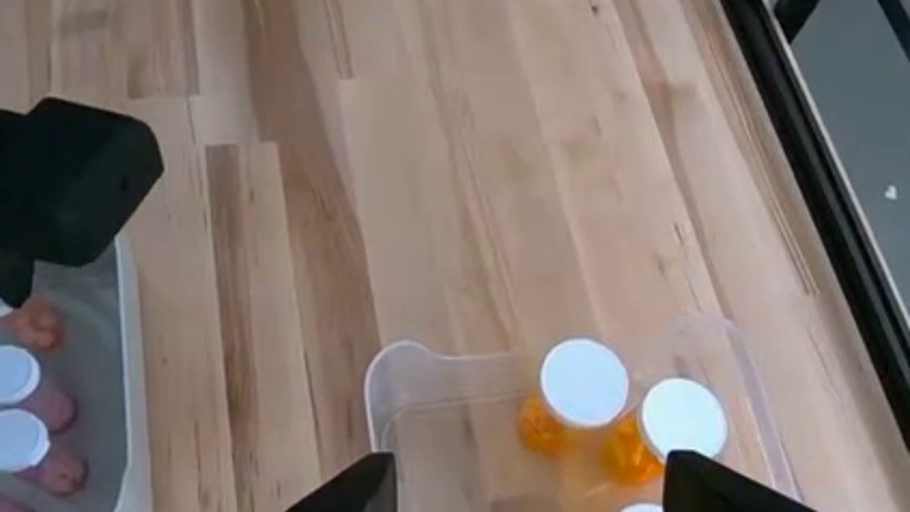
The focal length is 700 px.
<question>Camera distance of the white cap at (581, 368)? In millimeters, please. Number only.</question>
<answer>345</answer>
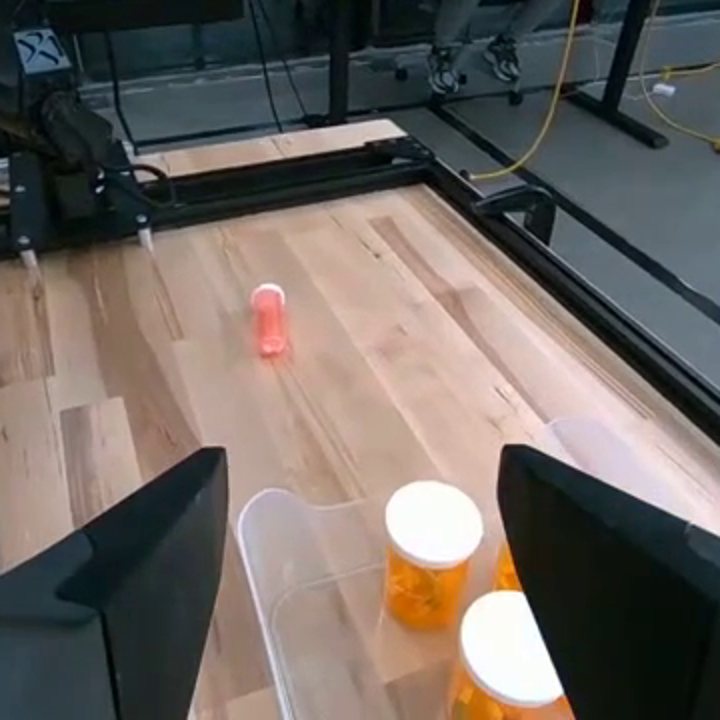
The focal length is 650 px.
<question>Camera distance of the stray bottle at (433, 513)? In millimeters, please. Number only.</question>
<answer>305</answer>
